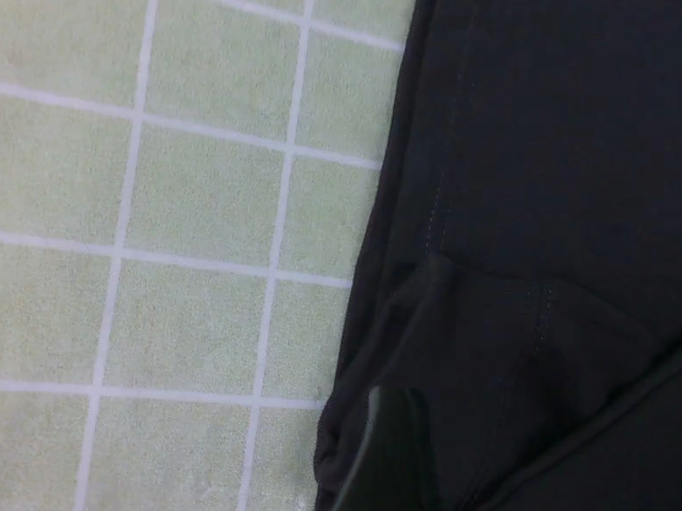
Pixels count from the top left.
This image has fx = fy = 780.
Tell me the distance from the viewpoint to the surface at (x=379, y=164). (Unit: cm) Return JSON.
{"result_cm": 26.6}
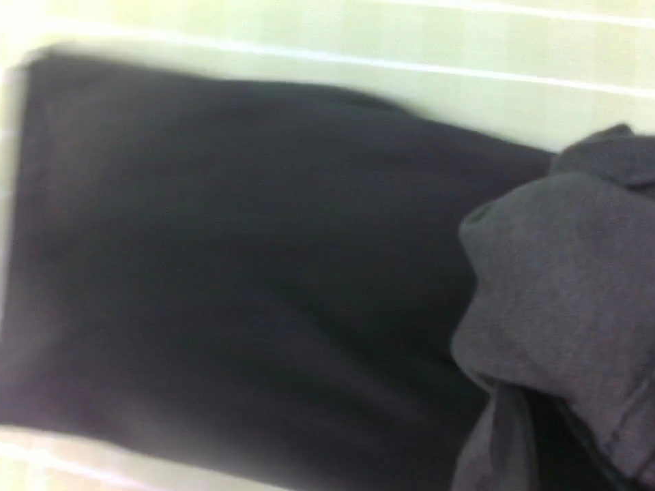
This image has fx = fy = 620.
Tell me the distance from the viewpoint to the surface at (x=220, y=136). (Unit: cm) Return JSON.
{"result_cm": 38.8}
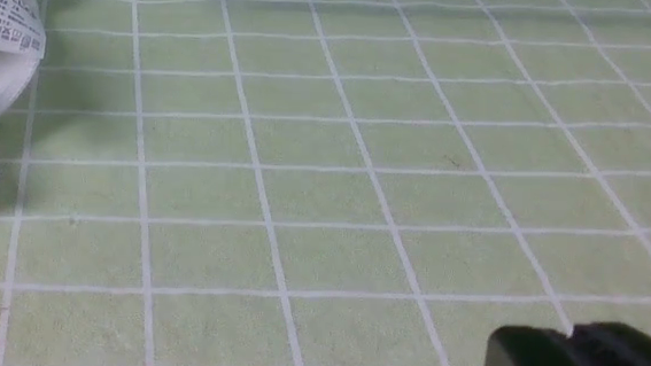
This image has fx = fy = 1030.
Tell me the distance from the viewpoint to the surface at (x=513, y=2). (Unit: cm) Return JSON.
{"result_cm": 60.1}
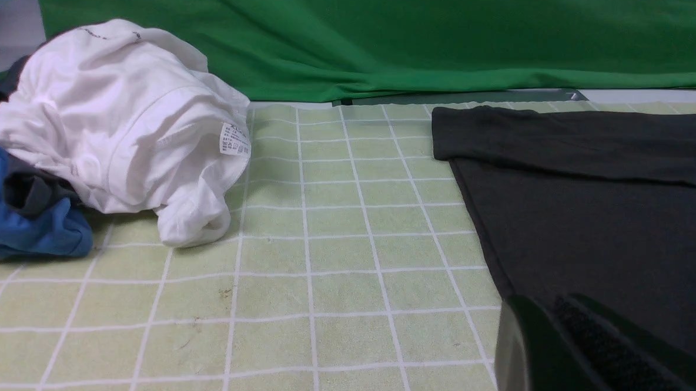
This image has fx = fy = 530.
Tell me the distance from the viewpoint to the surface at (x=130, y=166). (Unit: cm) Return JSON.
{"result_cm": 35.0}
